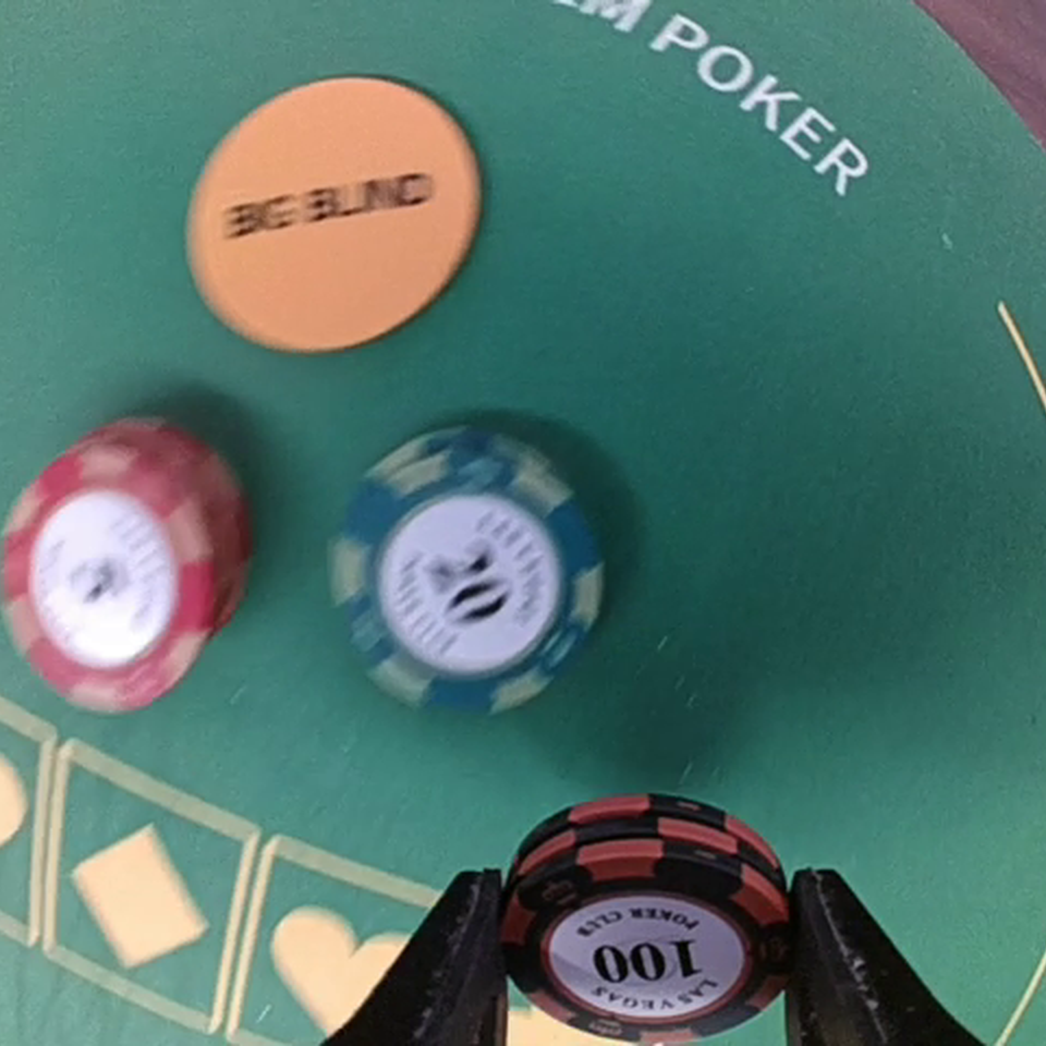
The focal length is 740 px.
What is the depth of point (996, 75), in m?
0.134
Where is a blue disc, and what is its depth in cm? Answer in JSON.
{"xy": [465, 554], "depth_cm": 10.8}
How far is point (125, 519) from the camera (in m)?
0.092
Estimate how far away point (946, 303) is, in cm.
13.1
